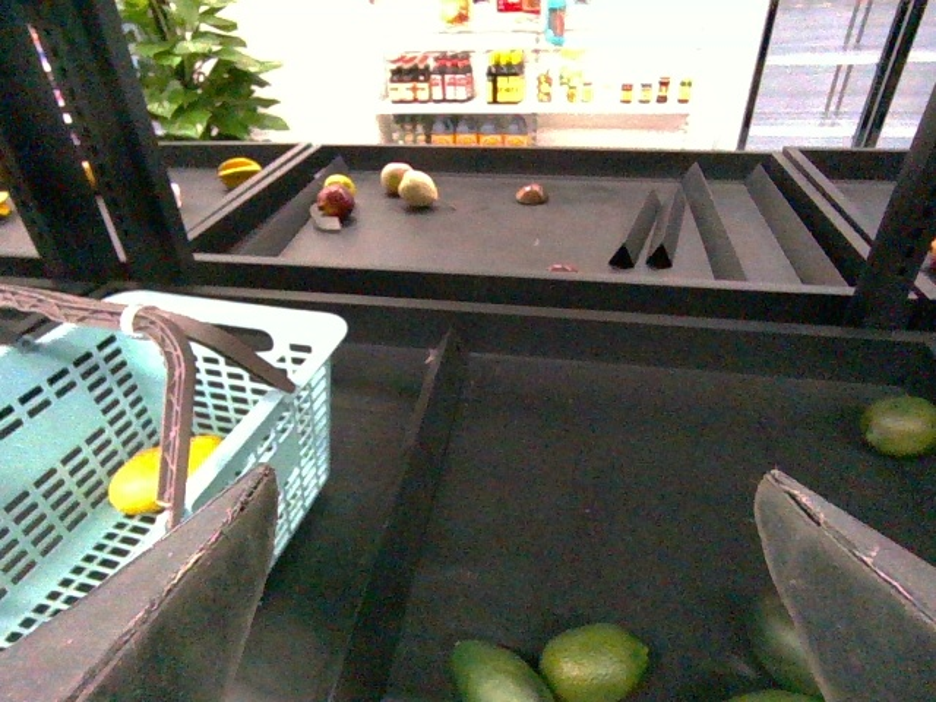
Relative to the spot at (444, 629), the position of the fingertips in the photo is higher.
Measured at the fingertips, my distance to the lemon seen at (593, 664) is 15.4 in.
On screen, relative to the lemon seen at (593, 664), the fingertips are higher.
